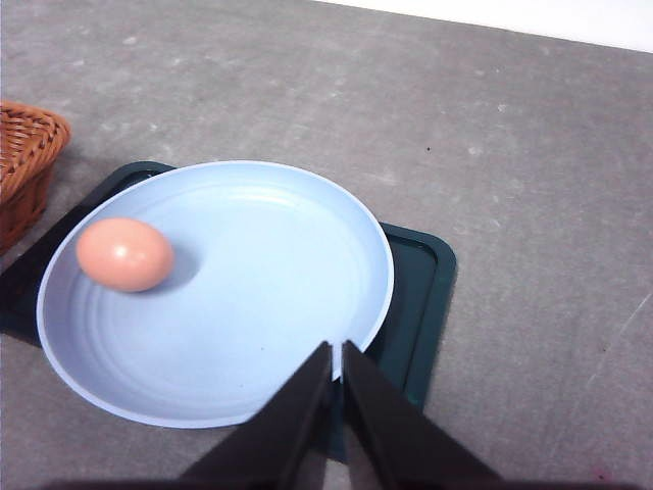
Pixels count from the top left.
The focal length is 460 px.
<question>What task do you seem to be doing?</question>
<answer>I seem to be moving an egg either onto or off a plate, perhaps from or to the basket nearby.</answer>
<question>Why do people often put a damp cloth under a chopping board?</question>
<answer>It stops the board from slipping while they cut.</answer>
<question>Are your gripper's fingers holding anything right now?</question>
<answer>No, they don't appear to be holding anything.</answer>
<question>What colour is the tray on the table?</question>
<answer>Black or very dark green</answer>
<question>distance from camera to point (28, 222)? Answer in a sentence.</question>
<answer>Point (28, 222) appears at a camera distance of 0.323 metres.</answer>
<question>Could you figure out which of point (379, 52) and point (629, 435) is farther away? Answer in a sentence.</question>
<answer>Of point (379, 52) and point (629, 435), the one with the larger depth is point (379, 52).</answer>
